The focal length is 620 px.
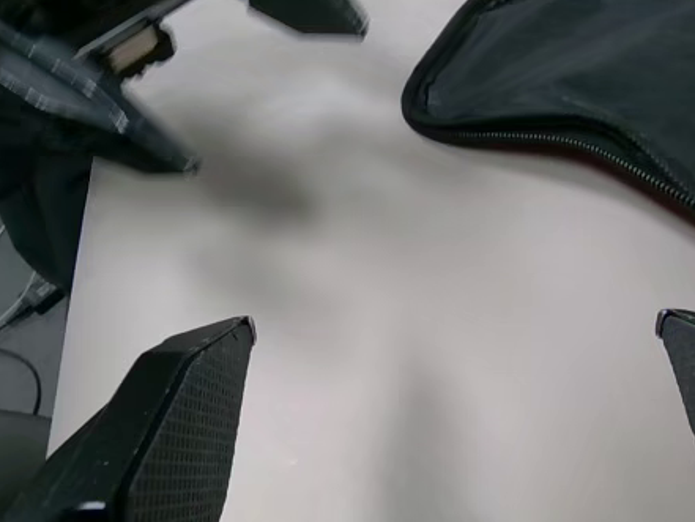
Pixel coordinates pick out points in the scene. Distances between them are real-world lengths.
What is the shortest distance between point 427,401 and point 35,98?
13.0cm

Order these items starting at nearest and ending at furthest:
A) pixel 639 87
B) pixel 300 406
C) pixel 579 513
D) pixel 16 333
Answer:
pixel 579 513
pixel 300 406
pixel 639 87
pixel 16 333

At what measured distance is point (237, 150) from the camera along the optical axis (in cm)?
26.5

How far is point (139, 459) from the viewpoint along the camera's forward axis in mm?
63

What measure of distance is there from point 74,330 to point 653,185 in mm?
193

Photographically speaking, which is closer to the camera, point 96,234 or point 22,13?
point 22,13

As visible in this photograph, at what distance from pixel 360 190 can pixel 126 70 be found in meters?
0.094

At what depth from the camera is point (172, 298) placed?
8.31 inches

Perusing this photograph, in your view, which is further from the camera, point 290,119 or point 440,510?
point 290,119

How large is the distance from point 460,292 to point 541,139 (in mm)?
68

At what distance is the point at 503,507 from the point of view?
139mm

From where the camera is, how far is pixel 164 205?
24.8 cm

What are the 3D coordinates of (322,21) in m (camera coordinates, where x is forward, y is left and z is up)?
(0.221, 0.009, 0.084)

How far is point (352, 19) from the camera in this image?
0.213 metres

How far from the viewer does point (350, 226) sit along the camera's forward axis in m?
0.218

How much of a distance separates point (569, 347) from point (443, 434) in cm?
4.2

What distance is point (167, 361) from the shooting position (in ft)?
0.259

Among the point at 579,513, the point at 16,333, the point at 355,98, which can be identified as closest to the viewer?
the point at 579,513

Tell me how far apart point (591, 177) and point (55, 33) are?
17.8cm

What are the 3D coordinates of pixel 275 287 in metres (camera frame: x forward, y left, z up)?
(0.203, 0.023, -0.009)

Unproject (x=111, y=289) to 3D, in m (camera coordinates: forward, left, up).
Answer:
(0.221, 0.082, -0.010)

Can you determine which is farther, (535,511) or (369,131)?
(369,131)

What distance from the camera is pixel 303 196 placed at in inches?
9.23
